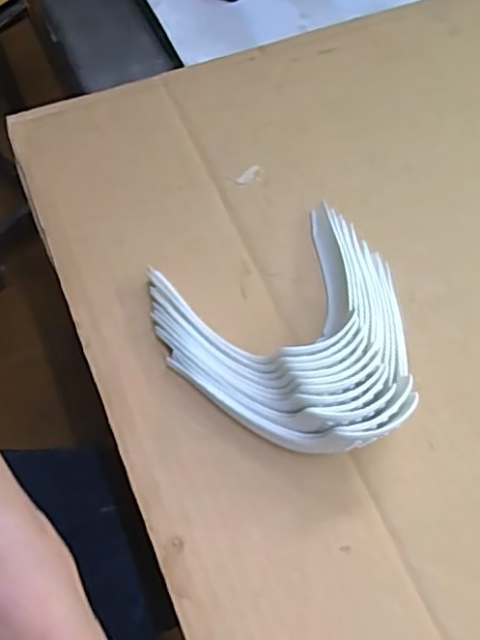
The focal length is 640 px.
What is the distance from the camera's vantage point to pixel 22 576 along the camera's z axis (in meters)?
0.154

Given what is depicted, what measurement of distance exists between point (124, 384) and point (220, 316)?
2.34 inches

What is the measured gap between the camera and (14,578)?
15.4cm

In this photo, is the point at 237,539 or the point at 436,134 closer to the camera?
the point at 237,539

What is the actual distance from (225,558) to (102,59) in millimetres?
364

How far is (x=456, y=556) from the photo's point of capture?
0.285 metres

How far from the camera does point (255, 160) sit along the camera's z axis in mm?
368

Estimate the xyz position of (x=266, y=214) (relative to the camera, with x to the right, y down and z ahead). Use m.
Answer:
(0.014, -0.059, 0.353)

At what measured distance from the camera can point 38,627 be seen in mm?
150

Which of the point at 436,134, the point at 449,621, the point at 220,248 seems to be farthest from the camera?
the point at 436,134

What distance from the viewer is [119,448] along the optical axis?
29.7cm

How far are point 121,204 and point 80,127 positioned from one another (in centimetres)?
5.9

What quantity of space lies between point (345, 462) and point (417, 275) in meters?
0.110

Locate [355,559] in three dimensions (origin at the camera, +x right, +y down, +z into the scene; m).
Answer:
(0.049, 0.102, 0.283)

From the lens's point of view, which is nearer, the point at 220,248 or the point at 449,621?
the point at 449,621

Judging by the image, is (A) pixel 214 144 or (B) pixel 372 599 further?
(A) pixel 214 144

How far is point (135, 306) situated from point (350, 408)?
126mm

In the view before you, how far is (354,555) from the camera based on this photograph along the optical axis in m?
0.284

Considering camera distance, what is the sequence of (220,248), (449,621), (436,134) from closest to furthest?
(449,621), (220,248), (436,134)

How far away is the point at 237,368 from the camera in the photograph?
29.1 cm

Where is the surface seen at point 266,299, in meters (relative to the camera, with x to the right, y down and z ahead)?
(0.013, -0.012, 0.334)

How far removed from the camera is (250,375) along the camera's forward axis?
0.287 metres

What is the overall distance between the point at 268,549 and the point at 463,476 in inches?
3.76
